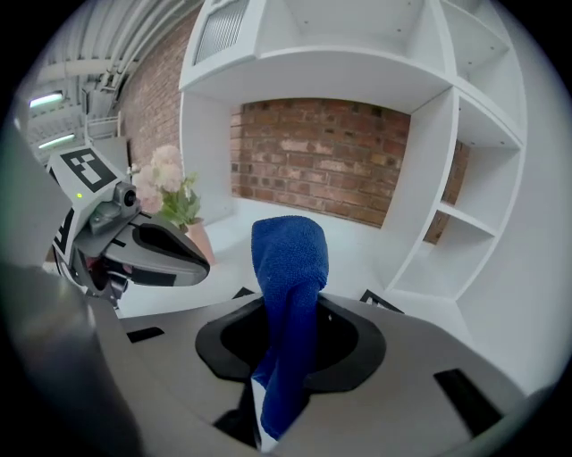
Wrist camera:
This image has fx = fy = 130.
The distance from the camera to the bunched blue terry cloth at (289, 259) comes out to 9.1 cm.
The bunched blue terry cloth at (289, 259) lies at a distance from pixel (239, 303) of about 4.5 cm.
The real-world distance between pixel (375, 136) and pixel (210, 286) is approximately 70.5 cm.
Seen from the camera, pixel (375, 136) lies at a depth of 39.8 cm.
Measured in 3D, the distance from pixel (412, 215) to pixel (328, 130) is 41.8 cm.
